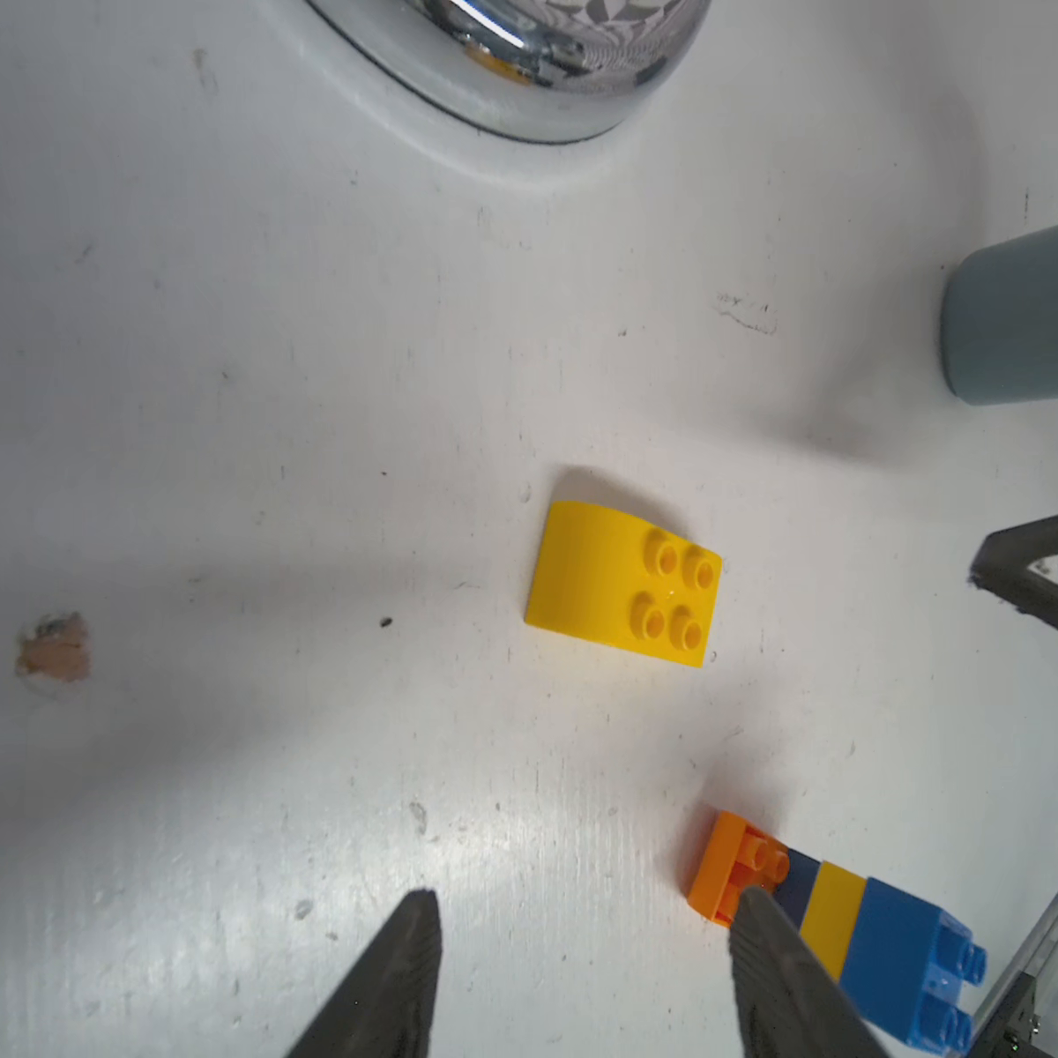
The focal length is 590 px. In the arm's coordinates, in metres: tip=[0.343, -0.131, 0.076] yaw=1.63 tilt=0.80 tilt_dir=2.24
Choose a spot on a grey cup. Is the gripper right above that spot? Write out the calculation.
Grey cup: pixel (1041, 307)
Where the gripper would land: (392, 783)
Error right in the image ≈ 0.301 m
Error up in the image ≈ 0.153 m
Image right, in the arm's axes = (cos(yaw), sin(yaw)) = (cos(1.63), sin(1.63)) = (-0.059, 0.998)
Image up, in the arm's axes = (-sin(yaw), cos(yaw)) = (-0.998, -0.059)
Move = error right × image right + error up × image up = 0.301 × (-0.059, 0.998) + 0.153 × (-0.998, -0.059) = (-0.170, 0.291) m
New position = tip + move = (0.343, -0.131) + (-0.170, 0.291) = (0.173, 0.160) m
Length of the move = √((-0.170)² + 0.291²) = 0.337 m
Lined up (within 0.02 m)? 0.337 ≥ 0.02, so no
